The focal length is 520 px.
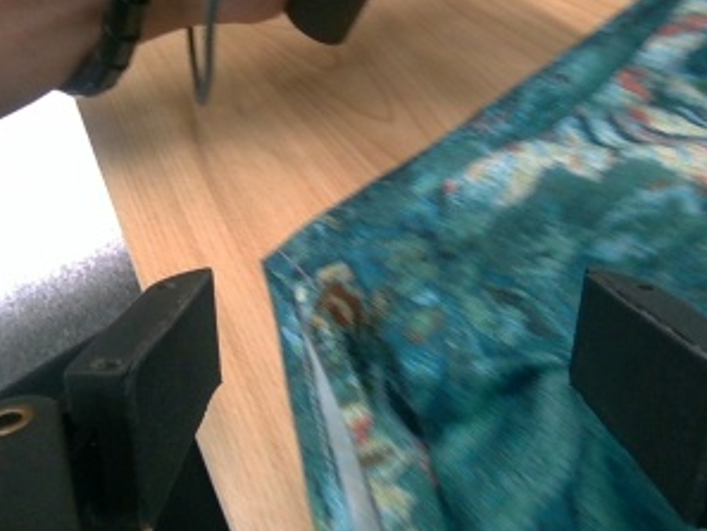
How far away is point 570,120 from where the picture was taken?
157mm

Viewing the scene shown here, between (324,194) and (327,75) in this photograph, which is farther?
(327,75)

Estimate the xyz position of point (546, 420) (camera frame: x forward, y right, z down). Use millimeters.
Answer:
(112, 42, 34)

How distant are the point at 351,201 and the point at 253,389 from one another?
0.208 feet

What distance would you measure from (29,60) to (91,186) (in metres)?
1.054

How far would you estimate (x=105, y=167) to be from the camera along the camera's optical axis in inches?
7.68

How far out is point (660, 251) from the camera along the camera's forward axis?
13.0 cm

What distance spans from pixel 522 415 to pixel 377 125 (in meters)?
0.108

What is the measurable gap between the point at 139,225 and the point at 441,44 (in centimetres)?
12.8

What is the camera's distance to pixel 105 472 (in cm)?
6.6

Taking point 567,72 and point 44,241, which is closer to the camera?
point 567,72

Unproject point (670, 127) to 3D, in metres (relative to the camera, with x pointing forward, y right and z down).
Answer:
(0.145, 0.089, -0.039)

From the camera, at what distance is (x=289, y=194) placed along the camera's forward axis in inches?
6.68

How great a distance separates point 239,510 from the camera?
0.389ft

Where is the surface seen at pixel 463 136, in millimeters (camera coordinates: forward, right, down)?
(165, 35, -41)

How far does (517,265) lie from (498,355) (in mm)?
26

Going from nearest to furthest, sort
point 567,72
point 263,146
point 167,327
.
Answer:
point 167,327
point 567,72
point 263,146

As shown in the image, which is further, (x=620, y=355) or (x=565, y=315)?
(x=565, y=315)

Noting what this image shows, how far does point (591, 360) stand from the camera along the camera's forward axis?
3.49 inches

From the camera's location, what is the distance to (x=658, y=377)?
7.4 centimetres

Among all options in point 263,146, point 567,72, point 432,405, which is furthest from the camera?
point 263,146

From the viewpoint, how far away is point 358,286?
14.1 cm

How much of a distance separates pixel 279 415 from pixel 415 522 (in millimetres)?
41
